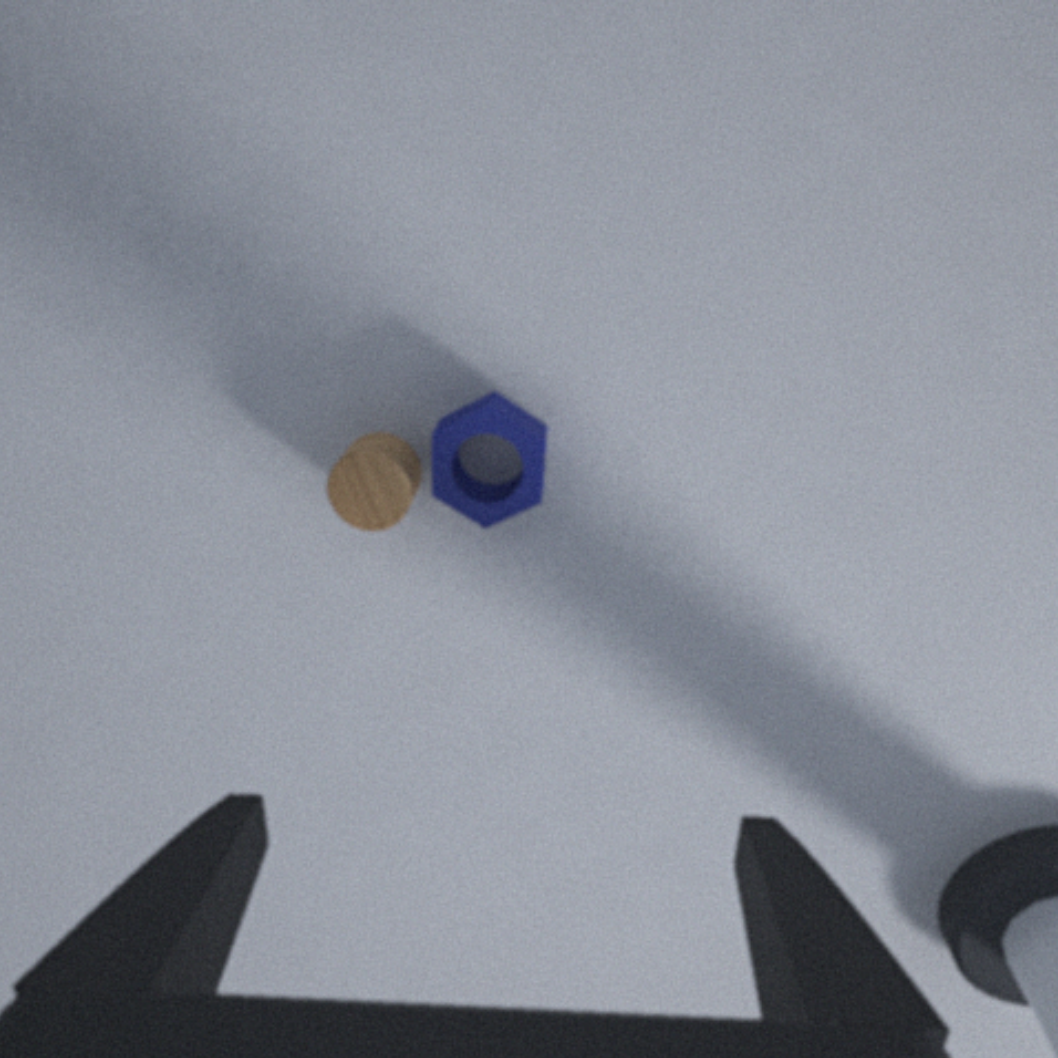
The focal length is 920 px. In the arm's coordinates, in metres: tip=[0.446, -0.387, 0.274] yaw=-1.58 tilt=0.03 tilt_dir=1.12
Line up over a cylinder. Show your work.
Cylinder: pixel (375, 481)
Where the gripper would land: (550, 454)
Gap right in the picture ≈ -0.059 m
Gap up in the picture ≈ -0.005 m
Picture right, in the arm's axes = (cos(yaw), sin(yaw)) = (cos(-1.58), sin(-1.58)) = (-0.009, -1.000)
Picture up, in the arm's axes = (-sin(yaw), cos(yaw)) = (1.000, -0.009)
Move = gap right × picture right + gap up × picture up = -0.059 × (-0.009, -1.000) + (-0.005) × (1.000, -0.009) = (-0.004, 0.059) m
Goal = tip + move = (0.446, -0.387) + (-0.004, 0.059) = (0.442, -0.328) m
Length of the move = √((-0.004)² + 0.059²) = 0.059 m
Already lined up (within 0.02 m)? 0.059 ≥ 0.02, so no
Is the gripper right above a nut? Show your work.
Nut: pixel (476, 492)
Where the gripper would land: (550, 454)
Gap right in the picture ≈ -0.026 m
Gap up in the picture ≈ -0.011 m
Picture right, in the arm's axes = (cos(yaw), sin(yaw)) = (cos(-1.58), sin(-1.58)) = (-0.009, -1.000)
Picture up, in the arm's axes = (-sin(yaw), cos(yaw)) = (1.000, -0.009)
Move = gap right × picture right + gap up × picture up = -0.026 × (-0.009, -1.000) + (-0.011) × (1.000, -0.009) = (-0.011, 0.026) m
Goal = tip + move = (0.446, -0.387) + (-0.011, 0.026) = (0.435, -0.361) m
Length of the move = √((-0.011)² + 0.026²) = 0.028 m
Lined up (within 0.02 m)? 0.028 ≥ 0.02, so no
